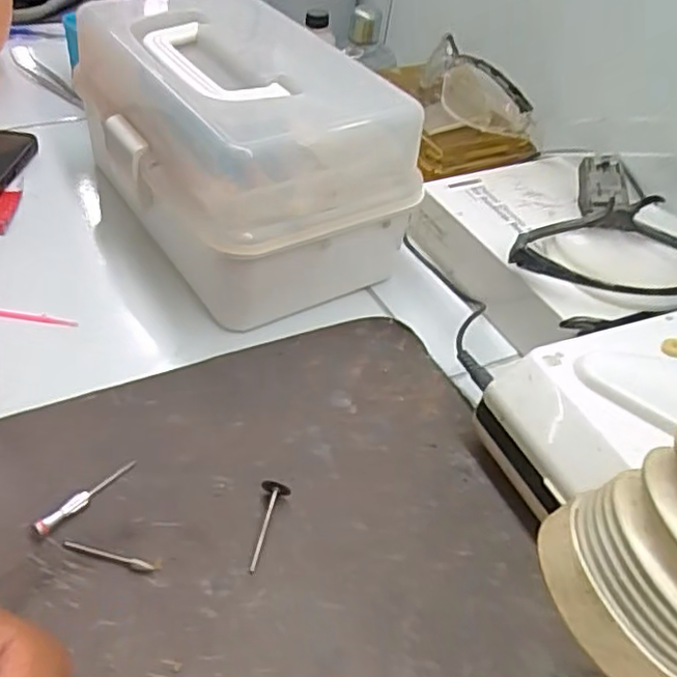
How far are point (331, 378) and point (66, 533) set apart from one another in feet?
0.561

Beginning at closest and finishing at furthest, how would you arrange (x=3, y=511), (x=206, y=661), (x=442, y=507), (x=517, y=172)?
(x=206, y=661) < (x=3, y=511) < (x=442, y=507) < (x=517, y=172)

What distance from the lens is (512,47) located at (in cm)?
116.9

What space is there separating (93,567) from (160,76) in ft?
0.912

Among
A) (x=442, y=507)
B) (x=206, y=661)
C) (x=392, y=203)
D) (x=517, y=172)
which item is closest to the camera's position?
(x=206, y=661)

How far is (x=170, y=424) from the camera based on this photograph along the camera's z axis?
357mm

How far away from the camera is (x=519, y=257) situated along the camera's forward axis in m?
0.404

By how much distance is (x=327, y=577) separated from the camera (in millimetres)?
307

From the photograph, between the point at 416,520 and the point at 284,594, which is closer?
the point at 284,594

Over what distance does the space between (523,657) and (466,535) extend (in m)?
0.059

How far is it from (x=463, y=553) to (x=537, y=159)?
0.328 metres

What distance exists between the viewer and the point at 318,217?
0.382 metres

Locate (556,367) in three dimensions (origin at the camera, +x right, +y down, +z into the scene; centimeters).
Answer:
(10.4, 1.4, 33.3)

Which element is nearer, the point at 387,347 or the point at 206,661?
the point at 206,661

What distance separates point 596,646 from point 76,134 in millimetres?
580

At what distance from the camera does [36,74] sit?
2.050 feet

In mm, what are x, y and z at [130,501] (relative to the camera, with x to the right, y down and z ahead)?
(-105, 82, 319)

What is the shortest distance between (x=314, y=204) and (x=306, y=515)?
6.82 inches

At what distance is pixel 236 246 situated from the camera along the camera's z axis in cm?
35.9

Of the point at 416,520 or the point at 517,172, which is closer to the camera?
the point at 416,520

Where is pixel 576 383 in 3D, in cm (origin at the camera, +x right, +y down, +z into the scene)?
(11.3, 2.1, 33.1)

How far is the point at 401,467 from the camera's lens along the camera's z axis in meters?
0.360

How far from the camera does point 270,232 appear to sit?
0.368m
